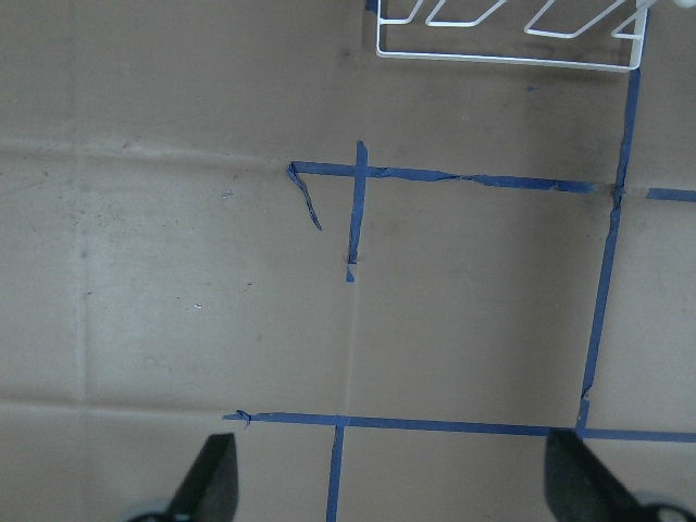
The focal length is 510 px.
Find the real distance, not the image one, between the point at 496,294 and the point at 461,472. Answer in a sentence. Measured in 3D, the distance from the point at 496,294 to the point at 461,472 is 18.5 cm.
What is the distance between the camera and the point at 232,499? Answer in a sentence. The range from the camera to the point at 232,499 is 14.0 cm.
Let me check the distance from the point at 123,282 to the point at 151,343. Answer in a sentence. The straight-line distance between the point at 123,282 and the point at 151,343 is 6.3 cm.
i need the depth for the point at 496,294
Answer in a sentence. The point at 496,294 is at a depth of 47.8 cm.
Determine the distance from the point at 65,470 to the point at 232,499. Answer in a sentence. The point at 65,470 and the point at 232,499 are 45.3 cm apart.
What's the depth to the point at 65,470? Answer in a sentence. Measured from the camera, the point at 65,470 is 49.4 cm away.
